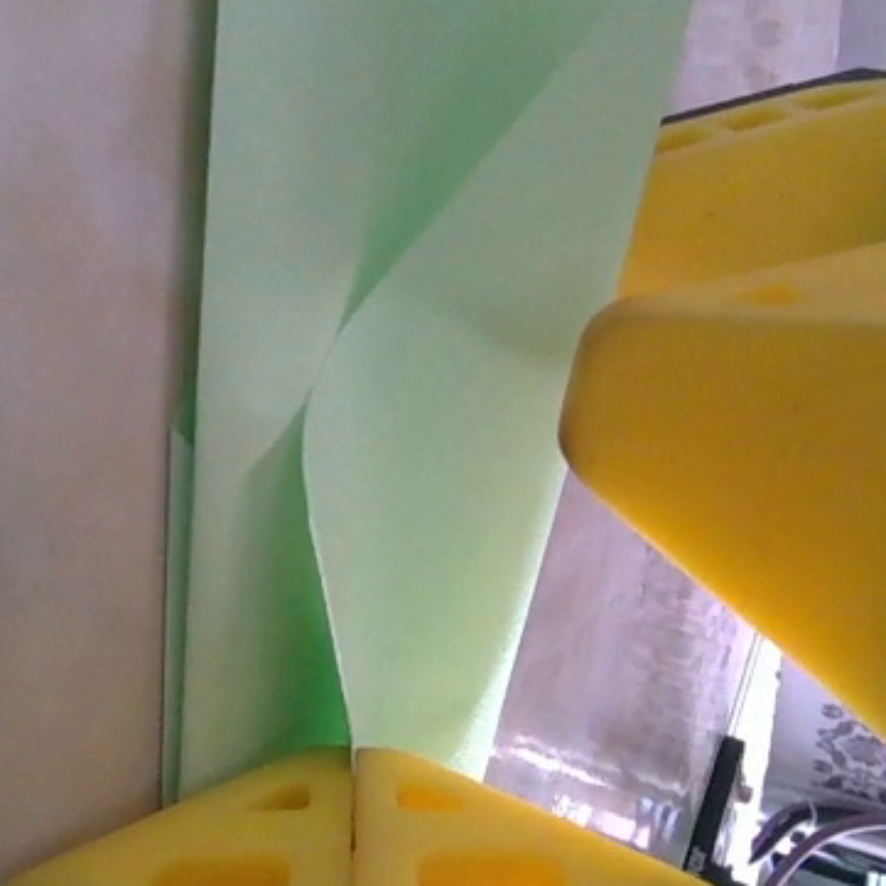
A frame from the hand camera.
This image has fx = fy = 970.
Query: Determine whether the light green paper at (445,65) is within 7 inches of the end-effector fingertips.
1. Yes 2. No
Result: 1. Yes
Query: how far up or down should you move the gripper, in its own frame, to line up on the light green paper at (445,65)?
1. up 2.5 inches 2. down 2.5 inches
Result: 1. up 2.5 inches
